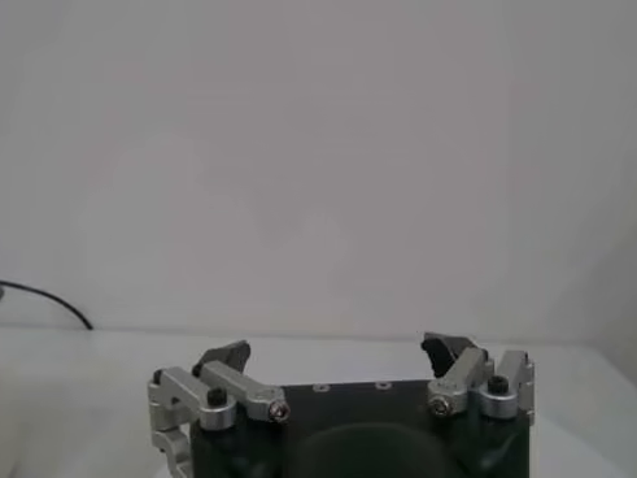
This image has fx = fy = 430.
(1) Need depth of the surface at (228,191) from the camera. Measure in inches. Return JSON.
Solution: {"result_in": 22.8}
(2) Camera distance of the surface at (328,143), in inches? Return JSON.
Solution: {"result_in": 21.4}
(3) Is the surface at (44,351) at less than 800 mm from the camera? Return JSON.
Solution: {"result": true}
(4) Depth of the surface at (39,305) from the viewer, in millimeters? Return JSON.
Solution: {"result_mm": 676}
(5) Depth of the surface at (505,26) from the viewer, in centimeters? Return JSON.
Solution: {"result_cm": 48.3}
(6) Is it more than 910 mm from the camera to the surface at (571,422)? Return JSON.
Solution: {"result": false}
